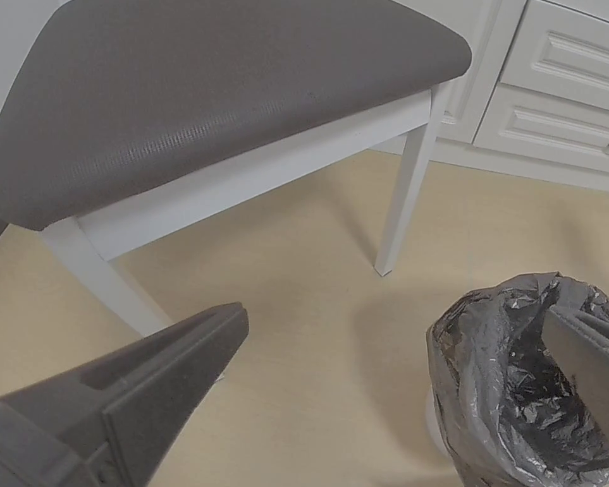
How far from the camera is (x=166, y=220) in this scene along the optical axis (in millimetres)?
224

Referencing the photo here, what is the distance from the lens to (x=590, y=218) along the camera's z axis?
24.73 inches

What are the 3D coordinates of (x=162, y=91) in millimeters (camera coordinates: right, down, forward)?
(-88, -84, 179)

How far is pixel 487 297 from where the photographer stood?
1.024ft

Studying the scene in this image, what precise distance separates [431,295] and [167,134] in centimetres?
53.0

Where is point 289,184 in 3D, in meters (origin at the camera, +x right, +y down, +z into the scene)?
(-0.034, -0.127, 0.723)

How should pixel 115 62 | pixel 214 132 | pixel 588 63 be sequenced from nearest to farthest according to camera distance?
1. pixel 214 132
2. pixel 115 62
3. pixel 588 63

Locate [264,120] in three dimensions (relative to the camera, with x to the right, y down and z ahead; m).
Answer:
(-0.024, -0.067, 0.177)

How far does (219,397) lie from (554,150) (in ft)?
2.767

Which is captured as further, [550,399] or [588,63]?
[588,63]

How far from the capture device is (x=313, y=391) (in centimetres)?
50.4

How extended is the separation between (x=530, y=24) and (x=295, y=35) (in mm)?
486

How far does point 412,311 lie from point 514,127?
460 mm

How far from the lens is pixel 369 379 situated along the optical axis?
1.666 ft

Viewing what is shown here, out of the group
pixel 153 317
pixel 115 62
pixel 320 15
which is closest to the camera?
pixel 115 62

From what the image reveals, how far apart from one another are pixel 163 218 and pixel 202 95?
8.7cm

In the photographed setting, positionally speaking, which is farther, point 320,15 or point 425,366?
point 425,366

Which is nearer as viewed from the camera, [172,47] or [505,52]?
[172,47]

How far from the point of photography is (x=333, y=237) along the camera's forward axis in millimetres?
649

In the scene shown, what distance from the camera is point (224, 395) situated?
0.505 metres

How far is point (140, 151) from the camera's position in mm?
156

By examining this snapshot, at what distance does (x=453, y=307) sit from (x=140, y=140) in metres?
0.330

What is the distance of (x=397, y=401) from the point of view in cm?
48.5
